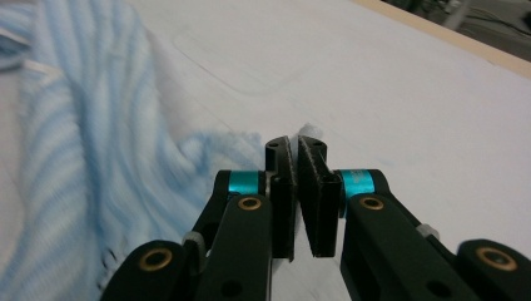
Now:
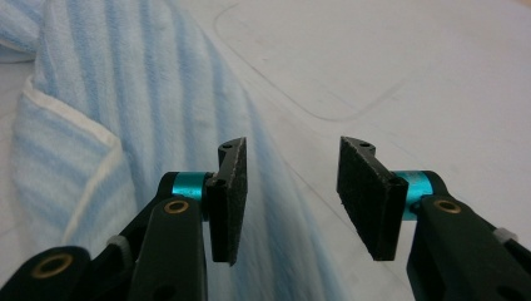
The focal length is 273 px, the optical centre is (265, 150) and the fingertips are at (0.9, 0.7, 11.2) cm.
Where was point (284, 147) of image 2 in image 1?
[218, 111]
